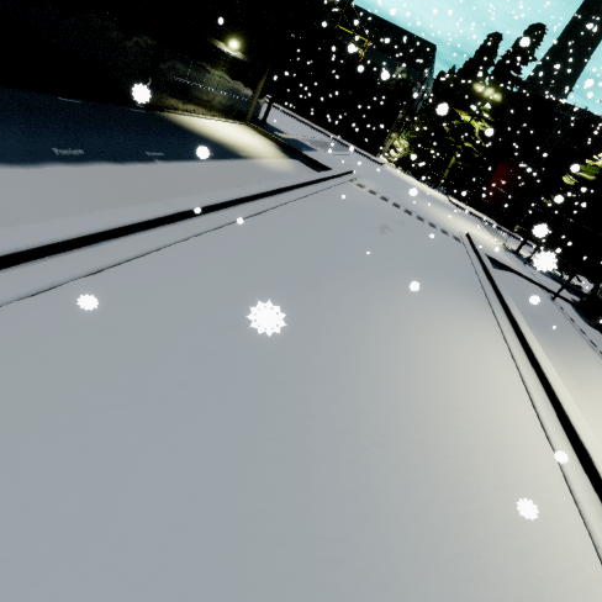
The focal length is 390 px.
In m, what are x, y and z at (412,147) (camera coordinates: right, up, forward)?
(12.20, 16.83, 43.09)

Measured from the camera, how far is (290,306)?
608cm

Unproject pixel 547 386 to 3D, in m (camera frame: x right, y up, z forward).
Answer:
(4.77, -1.65, 7.74)

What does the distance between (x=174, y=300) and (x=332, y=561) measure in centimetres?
325

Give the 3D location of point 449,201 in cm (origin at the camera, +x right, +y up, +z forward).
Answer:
(1420, 952, 3778)

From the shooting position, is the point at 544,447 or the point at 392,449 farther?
the point at 544,447

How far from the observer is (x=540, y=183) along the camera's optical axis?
39.6 m

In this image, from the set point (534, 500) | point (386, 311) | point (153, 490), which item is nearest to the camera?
point (153, 490)

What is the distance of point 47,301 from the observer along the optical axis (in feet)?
12.7

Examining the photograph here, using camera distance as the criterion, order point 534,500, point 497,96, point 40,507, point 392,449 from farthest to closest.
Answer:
point 497,96, point 534,500, point 392,449, point 40,507

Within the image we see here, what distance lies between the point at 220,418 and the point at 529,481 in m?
4.13

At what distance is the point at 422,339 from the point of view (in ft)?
24.1

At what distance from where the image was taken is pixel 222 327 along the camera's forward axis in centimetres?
483

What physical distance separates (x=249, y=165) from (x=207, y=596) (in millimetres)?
12837

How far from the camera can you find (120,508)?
264 cm

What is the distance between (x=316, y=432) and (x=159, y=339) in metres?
1.89

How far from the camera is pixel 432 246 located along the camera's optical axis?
50.9 ft

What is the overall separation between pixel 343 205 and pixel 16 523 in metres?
13.4

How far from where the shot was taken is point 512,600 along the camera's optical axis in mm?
3458

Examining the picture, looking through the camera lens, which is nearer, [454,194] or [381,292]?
[381,292]

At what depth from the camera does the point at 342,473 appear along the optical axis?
3775 millimetres

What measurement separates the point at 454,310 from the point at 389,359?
4462mm

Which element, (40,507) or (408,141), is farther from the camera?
(408,141)
